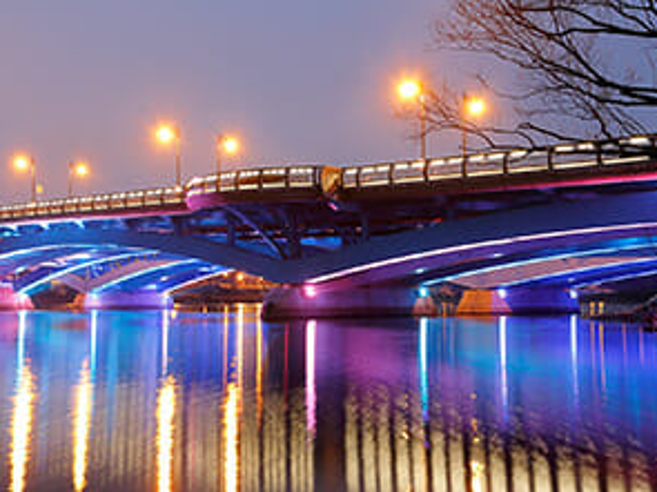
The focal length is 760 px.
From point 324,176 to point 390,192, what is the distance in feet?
13.4

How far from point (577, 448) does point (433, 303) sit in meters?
68.8

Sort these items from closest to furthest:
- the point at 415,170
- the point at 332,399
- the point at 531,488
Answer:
the point at 531,488 < the point at 332,399 < the point at 415,170

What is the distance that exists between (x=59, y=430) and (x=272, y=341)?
70.0 ft

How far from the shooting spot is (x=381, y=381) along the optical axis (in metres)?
18.7

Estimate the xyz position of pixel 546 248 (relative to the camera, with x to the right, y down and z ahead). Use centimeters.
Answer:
(1238, 16, 4583)

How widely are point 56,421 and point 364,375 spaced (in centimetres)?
962

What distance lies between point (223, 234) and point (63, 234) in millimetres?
14299

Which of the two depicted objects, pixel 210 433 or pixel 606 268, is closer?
pixel 210 433

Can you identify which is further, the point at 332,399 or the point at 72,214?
the point at 72,214

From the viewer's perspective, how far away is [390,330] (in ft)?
135

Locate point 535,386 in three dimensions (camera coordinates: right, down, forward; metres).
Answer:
(4.66, 3.22, 18.08)

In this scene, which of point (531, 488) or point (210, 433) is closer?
point (531, 488)

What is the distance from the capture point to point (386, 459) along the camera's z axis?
977 centimetres

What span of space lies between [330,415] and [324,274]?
35271 millimetres

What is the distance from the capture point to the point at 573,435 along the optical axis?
38.8 ft

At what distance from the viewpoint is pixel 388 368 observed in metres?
21.8

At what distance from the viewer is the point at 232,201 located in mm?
46849

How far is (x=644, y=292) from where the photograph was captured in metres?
76.5

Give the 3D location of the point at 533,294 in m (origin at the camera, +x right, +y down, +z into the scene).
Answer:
(18.37, 4.51, 72.21)

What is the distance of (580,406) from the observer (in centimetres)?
1488

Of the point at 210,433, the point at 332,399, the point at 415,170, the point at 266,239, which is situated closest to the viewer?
the point at 210,433

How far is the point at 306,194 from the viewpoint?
44.5 m
